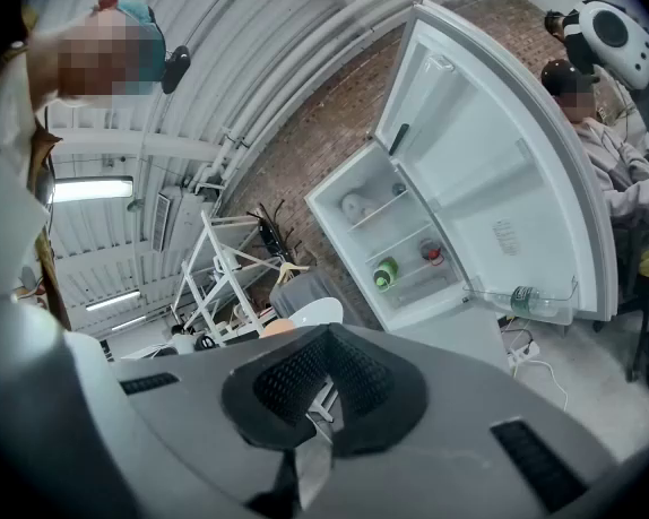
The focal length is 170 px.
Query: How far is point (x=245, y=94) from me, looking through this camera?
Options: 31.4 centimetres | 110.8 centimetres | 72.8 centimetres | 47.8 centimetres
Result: 110.8 centimetres
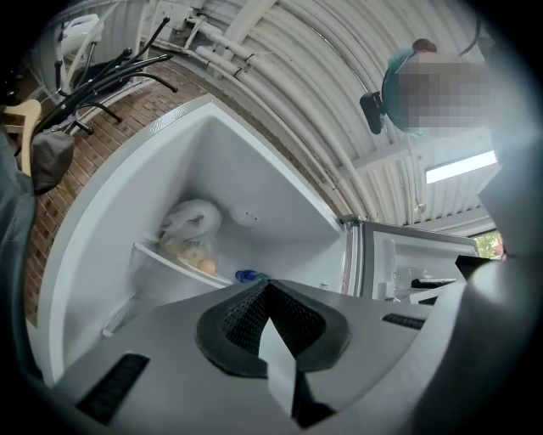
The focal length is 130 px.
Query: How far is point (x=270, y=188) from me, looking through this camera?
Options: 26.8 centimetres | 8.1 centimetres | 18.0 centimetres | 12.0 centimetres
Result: 26.8 centimetres
